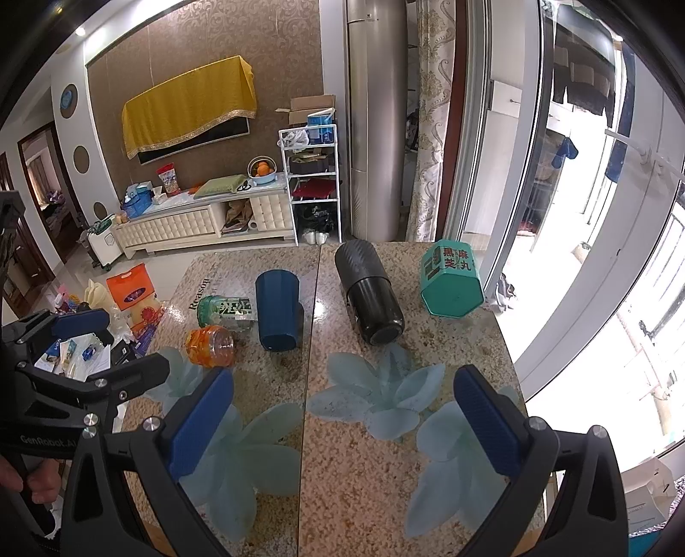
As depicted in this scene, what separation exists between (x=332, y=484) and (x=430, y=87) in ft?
4.890

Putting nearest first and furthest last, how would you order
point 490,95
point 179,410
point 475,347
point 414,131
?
point 179,410 < point 475,347 < point 490,95 < point 414,131

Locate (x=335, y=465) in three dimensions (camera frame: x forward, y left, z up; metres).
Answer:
(0.279, 0.013, -0.218)

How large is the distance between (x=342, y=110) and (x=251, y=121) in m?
0.619

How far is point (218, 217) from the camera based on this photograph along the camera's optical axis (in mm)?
1682

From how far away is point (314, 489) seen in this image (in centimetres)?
25.6

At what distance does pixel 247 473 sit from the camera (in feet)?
0.880

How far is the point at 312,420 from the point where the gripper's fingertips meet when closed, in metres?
0.244

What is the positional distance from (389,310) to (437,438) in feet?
0.622

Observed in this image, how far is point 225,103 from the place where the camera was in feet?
4.123

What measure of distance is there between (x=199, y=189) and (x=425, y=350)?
183.9 cm

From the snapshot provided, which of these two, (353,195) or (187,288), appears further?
(353,195)

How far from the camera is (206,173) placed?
5.379 feet

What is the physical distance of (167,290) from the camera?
4.891 ft

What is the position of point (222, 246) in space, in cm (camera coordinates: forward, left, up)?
(180.9, 92.0, 32.5)

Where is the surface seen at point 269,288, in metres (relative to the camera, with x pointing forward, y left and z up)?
(0.416, 0.124, 0.003)

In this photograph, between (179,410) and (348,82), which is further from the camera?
(348,82)

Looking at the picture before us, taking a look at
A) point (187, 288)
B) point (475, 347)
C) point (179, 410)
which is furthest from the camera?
point (187, 288)

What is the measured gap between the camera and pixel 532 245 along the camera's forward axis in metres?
1.431

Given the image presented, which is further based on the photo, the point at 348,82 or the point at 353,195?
the point at 353,195

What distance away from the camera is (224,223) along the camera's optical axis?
177.9cm

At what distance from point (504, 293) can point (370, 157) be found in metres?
1.055

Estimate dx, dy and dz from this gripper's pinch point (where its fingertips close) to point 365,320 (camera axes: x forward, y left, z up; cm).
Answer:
(24.5, -2.6, -0.6)

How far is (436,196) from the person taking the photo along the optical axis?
1417 millimetres

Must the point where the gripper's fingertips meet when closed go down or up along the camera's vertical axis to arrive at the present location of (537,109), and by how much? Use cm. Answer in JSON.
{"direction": "up", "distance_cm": 68.7}

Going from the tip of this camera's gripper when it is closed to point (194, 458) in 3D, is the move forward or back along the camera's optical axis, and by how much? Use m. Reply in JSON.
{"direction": "back", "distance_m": 0.062}

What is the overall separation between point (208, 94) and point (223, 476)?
6.224 feet
